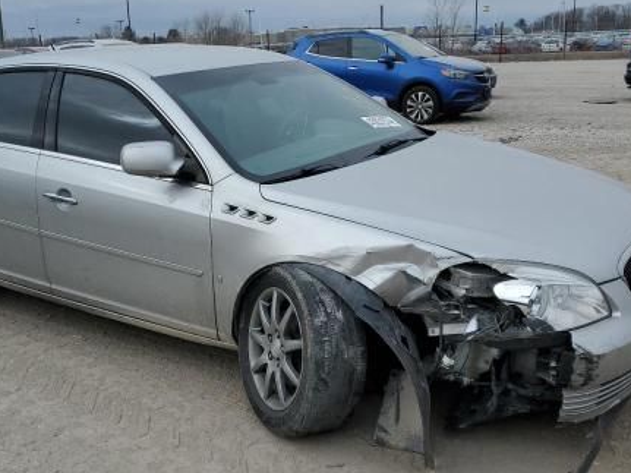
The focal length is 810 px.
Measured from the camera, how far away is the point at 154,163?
3.55 meters

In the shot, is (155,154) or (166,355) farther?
(166,355)

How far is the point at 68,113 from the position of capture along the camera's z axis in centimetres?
422

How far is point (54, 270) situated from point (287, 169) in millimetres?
1447

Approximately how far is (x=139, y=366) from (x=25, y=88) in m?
1.71

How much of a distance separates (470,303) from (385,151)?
4.03 ft

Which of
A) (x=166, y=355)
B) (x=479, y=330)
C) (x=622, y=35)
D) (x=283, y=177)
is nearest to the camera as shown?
(x=479, y=330)

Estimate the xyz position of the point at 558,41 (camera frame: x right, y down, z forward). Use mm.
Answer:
(13253, -10642, 44950)

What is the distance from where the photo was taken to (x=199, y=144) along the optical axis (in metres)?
3.70

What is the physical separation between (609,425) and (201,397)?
1805 millimetres

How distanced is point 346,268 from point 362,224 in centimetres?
19

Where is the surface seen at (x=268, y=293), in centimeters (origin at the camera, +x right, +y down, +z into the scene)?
(-20, 24, 340)

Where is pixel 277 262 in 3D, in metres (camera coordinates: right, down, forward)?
(-0.16, 0.11, 3.35)

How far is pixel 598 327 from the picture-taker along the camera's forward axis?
3005 mm

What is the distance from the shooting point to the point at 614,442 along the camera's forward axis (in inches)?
133

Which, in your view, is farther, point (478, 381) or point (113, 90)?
point (113, 90)

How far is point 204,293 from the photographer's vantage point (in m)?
3.64

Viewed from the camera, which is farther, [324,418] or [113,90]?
[113,90]

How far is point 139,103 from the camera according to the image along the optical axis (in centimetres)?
396

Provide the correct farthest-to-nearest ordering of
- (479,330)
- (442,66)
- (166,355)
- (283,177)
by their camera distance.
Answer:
(442,66)
(166,355)
(283,177)
(479,330)

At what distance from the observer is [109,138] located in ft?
13.2

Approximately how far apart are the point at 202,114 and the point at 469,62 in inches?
431

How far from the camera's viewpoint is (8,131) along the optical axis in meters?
4.47
